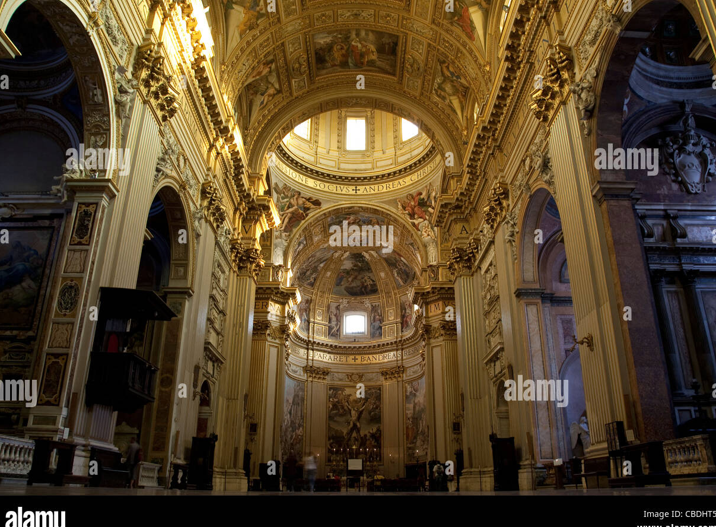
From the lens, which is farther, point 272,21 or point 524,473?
point 272,21

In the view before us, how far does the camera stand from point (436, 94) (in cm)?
1909

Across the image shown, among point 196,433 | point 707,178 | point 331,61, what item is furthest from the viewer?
point 331,61

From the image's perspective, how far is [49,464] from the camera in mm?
6516

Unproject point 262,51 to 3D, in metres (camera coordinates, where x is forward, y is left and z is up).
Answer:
(16.73, 3.15, 7.00)

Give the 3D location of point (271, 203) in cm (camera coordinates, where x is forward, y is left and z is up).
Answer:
(1975, 338, 235)

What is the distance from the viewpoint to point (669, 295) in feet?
32.3

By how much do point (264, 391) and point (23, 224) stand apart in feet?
51.7

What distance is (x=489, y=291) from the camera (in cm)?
1600

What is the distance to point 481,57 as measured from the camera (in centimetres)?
1526

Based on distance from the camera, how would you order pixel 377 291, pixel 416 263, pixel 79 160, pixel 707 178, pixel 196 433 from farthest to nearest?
pixel 377 291 → pixel 416 263 → pixel 196 433 → pixel 707 178 → pixel 79 160

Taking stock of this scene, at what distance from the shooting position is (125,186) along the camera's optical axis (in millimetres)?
8803

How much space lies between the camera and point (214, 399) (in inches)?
595

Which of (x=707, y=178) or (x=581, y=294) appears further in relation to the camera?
(x=707, y=178)

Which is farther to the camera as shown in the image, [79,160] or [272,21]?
[272,21]

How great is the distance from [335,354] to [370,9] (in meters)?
23.4

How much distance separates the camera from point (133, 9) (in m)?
9.30

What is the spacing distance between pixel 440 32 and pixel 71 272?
13759 mm

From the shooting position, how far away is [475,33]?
15.3 metres

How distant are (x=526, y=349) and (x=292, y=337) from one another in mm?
21029

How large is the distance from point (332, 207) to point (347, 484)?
1498 centimetres

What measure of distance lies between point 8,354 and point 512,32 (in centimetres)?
1208

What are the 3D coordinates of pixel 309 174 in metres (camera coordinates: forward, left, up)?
(28.45, 2.70, 5.02)
